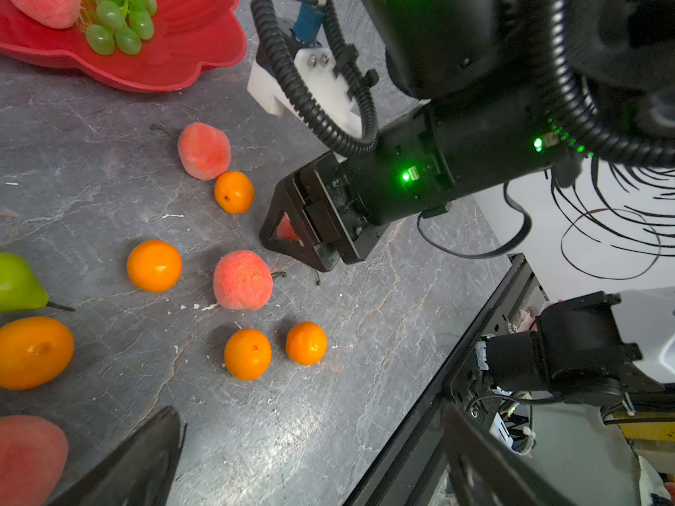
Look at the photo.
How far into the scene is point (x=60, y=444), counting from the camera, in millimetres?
124 millimetres.
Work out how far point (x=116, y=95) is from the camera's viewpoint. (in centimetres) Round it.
22 centimetres.
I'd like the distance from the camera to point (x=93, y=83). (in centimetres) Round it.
21 centimetres.
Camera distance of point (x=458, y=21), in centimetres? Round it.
11 centimetres.
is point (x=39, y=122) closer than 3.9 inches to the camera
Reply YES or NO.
NO.
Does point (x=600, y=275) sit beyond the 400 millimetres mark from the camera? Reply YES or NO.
YES.
